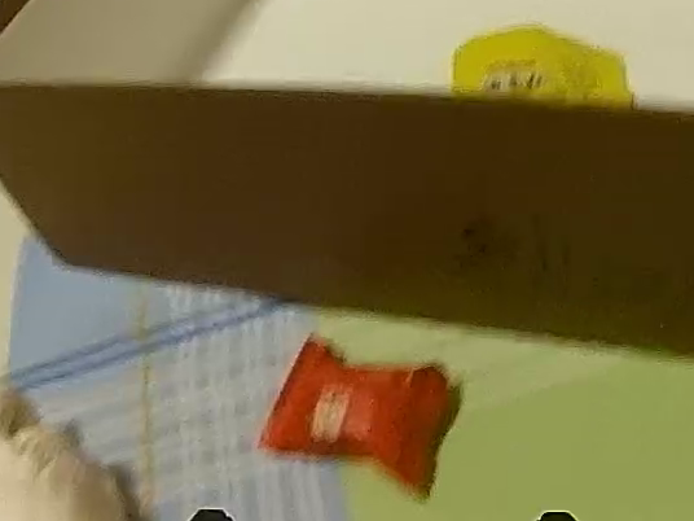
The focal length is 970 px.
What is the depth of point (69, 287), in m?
0.44
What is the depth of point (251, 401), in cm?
37.0
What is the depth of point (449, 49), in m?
0.46
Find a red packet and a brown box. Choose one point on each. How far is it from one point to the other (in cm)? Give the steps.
Red packet: at (386, 414), depth ~ 32.6 cm
Brown box: at (149, 104), depth ~ 31.3 cm
Gap across the image ~ 13.0 cm
Depth gap = 32.6 - 31.3 = 1.3 cm
Distance = sqrt(gap across the image**2 + depth gap**2) = sqrt(13.0**2 + 1.3**2) = 13.1 cm
